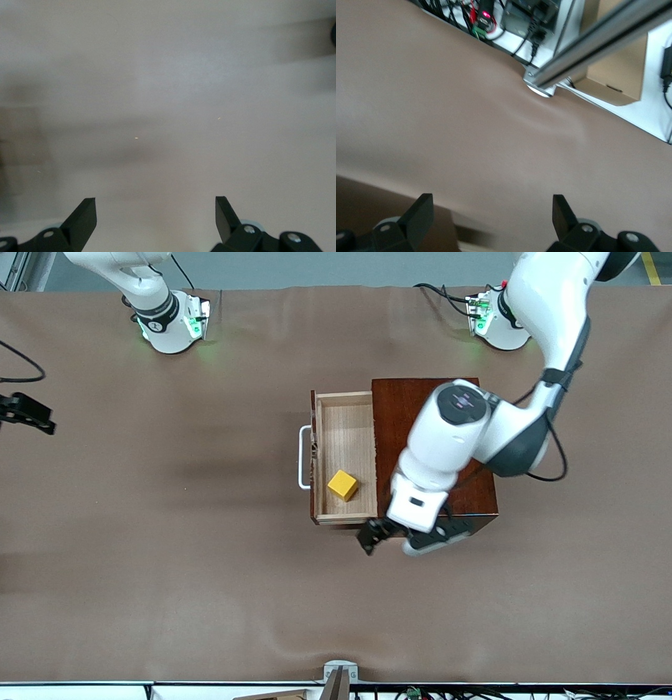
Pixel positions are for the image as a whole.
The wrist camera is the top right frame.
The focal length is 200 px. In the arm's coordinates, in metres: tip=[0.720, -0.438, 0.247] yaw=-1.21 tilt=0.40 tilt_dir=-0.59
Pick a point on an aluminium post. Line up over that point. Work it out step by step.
Aluminium post: pixel (588, 47)
Spot straight below the gripper: (459, 177)
Error right in the image ≈ 0.135 m
Error up in the image ≈ 0.174 m
Image right, in the arm's axes = (cos(yaw), sin(yaw)) = (cos(-1.21), sin(-1.21)) = (0.353, -0.936)
Image up, in the arm's axes = (-sin(yaw), cos(yaw)) = (0.936, 0.353)
Move = error right × image right + error up × image up = 0.135 × (0.353, -0.936) + 0.174 × (0.936, 0.353) = (0.211, -0.065) m
New position = tip + move = (0.720, -0.438) + (0.211, -0.065) = (0.931, -0.503) m
Distance to move = √(0.211² + (-0.065)²) = 0.221 m
Lined up before moving (within 0.02 m)? 0.221 ≥ 0.02, so no
